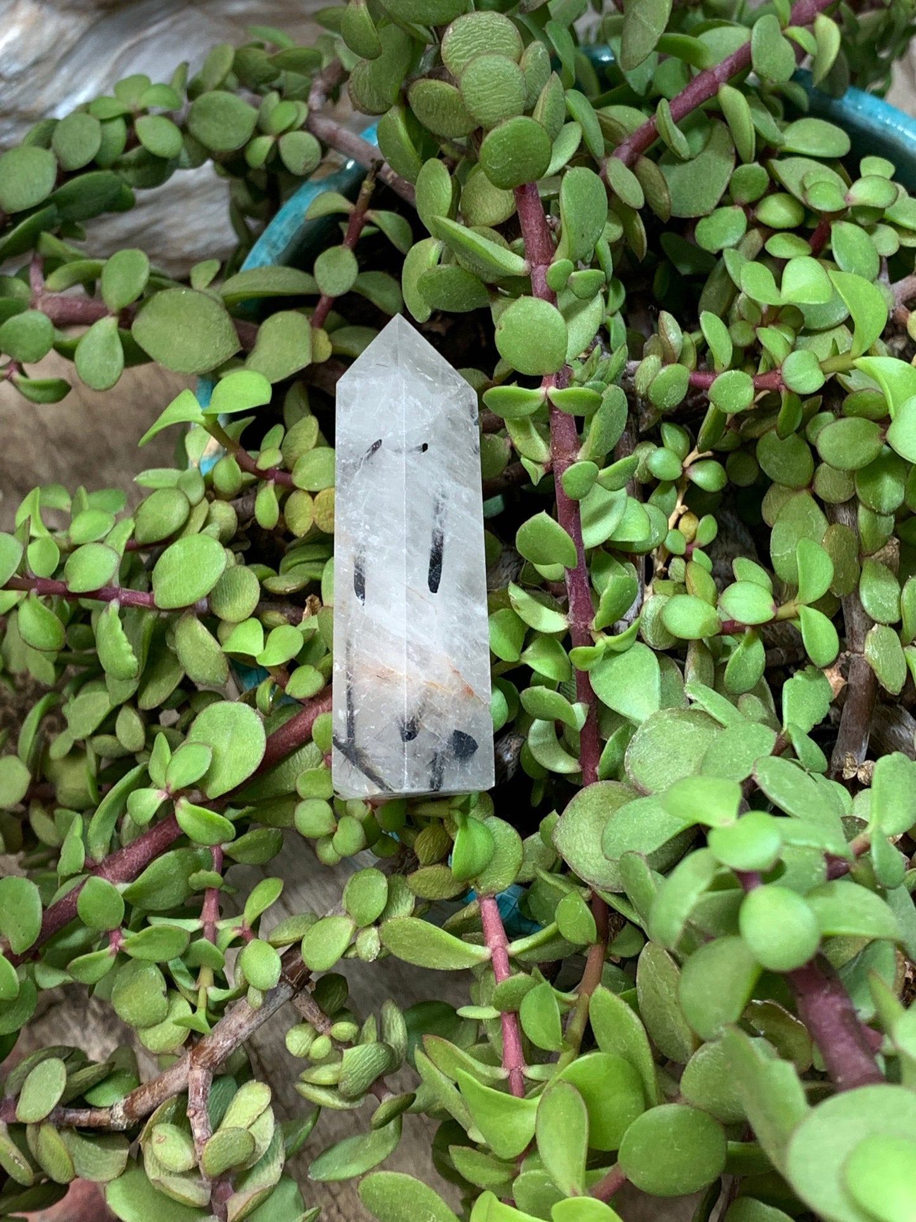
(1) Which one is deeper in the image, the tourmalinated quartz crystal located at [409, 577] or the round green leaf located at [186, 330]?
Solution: The round green leaf.
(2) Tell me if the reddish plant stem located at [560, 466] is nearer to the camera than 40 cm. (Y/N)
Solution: Y.
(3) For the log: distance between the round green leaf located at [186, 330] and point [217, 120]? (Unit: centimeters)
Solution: Around 4.9 cm.
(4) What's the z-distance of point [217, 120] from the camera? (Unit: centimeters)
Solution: Around 27.6 cm.
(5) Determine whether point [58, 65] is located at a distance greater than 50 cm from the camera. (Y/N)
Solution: N.
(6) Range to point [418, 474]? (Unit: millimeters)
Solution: Around 202 mm.
